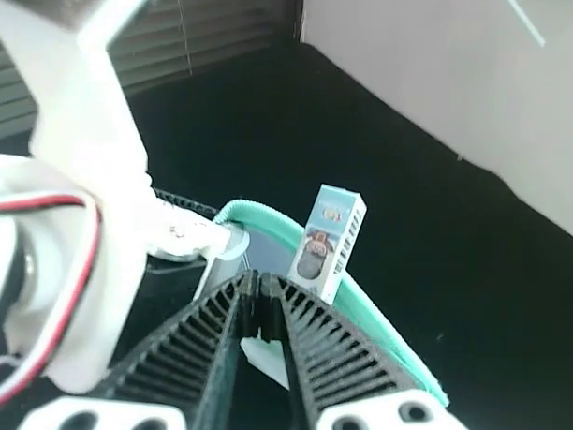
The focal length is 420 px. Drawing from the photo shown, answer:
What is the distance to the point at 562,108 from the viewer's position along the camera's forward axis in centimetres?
40.0

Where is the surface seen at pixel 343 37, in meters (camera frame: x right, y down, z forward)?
(0.085, -0.266, 0.633)

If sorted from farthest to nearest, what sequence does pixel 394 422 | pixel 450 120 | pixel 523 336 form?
pixel 450 120, pixel 523 336, pixel 394 422

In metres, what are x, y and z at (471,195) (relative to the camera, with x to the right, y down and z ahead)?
(0.216, -0.023, 0.492)

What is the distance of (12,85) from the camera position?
0.55 meters

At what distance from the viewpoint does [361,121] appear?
0.58 metres

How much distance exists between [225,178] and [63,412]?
438mm

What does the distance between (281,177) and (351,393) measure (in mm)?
432

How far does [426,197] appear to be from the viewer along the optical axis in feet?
1.61

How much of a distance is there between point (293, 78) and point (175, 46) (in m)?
0.18

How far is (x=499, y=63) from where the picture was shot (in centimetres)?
43.5

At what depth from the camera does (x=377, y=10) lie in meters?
0.55

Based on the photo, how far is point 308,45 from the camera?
699 millimetres

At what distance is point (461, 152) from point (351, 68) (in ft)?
0.72

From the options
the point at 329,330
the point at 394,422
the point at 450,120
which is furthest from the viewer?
the point at 450,120

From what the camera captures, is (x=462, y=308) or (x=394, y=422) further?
(x=462, y=308)

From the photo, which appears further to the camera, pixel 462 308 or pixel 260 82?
pixel 260 82

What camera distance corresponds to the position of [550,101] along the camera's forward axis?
40.6 cm

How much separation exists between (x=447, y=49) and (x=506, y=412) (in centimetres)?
38.0

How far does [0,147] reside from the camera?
21.61 inches

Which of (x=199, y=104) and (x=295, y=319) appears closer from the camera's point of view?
(x=295, y=319)

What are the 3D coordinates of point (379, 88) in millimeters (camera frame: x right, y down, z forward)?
(135, -183, 612)

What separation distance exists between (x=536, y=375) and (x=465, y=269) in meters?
0.11
